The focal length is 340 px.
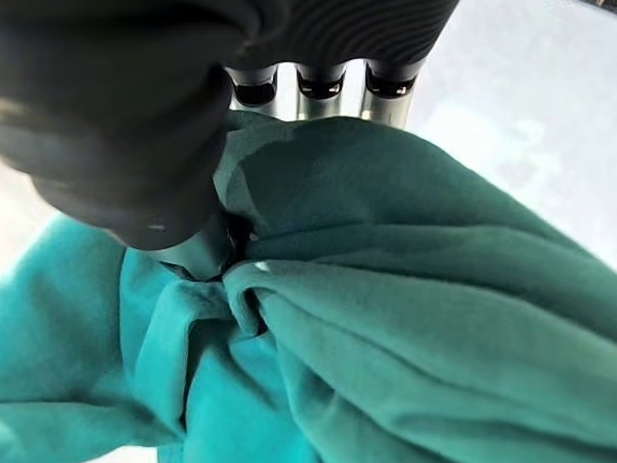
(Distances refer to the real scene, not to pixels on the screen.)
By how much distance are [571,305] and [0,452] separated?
0.487ft

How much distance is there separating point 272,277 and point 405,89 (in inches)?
2.90

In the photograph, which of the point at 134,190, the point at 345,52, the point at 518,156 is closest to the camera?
the point at 134,190

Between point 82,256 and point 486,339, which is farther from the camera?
point 82,256

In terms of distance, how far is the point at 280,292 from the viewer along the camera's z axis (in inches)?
3.28

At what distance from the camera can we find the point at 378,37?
0.082 m

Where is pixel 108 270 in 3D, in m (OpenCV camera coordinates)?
(-0.064, 0.012, 0.103)

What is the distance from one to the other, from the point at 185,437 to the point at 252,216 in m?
0.067

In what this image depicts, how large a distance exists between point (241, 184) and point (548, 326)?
0.079 m

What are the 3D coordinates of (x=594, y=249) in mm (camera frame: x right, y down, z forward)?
(339, 22, 424)

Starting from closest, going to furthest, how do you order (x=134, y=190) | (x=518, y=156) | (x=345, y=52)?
(x=134, y=190), (x=345, y=52), (x=518, y=156)

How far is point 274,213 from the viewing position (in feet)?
0.305

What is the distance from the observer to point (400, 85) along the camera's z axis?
10.8cm

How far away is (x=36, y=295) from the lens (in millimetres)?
95

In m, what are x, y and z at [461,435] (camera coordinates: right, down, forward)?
(0.033, 0.044, 0.073)

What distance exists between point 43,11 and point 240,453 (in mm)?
100

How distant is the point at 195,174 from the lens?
6.8 cm

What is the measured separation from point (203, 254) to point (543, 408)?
80 millimetres

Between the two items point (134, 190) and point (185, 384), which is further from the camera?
point (185, 384)

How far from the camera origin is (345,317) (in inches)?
3.11

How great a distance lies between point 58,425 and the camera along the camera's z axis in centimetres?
9.0

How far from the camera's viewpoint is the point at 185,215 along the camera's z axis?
0.073 meters
